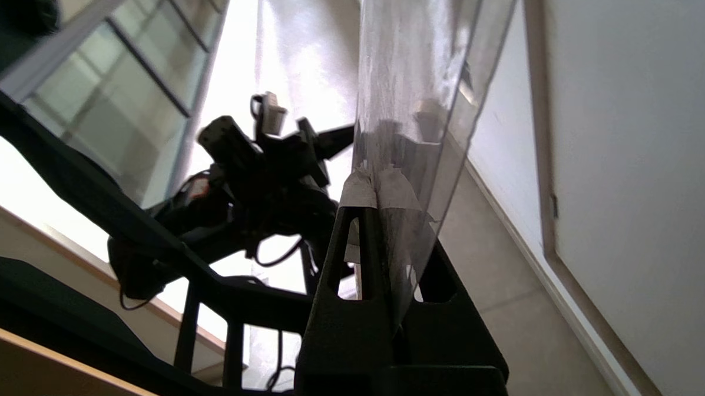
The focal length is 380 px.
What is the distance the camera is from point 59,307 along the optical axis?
5.00 inches

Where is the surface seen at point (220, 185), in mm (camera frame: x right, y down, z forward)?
(-155, -15, 447)

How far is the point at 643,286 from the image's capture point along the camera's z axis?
71.5 centimetres

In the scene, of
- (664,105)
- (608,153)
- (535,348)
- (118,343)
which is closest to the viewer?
(118,343)

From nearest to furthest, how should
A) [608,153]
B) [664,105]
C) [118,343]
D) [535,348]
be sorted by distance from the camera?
1. [118,343]
2. [664,105]
3. [608,153]
4. [535,348]

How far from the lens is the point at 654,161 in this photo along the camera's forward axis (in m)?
0.542

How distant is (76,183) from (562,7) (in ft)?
2.261

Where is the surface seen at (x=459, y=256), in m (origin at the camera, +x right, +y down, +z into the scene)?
(0.448, 0.243, 1.603)

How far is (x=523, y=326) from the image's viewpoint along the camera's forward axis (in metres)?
1.332

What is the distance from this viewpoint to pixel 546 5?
0.633 metres

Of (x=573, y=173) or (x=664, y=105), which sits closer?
(x=664, y=105)

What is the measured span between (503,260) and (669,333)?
0.820 meters

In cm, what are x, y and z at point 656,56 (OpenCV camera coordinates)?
(36.8, -17.2, 46.1)

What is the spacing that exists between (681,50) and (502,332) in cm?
113.0

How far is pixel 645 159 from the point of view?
55.7cm

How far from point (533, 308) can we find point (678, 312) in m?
0.750

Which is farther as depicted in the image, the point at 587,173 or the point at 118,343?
the point at 587,173

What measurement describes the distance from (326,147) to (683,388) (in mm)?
841

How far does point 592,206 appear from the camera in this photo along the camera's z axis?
778 millimetres

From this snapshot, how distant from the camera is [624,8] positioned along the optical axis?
47.9 centimetres

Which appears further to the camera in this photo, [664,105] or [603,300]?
[603,300]

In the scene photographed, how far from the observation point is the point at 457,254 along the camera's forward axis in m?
1.610

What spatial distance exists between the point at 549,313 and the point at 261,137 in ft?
4.211
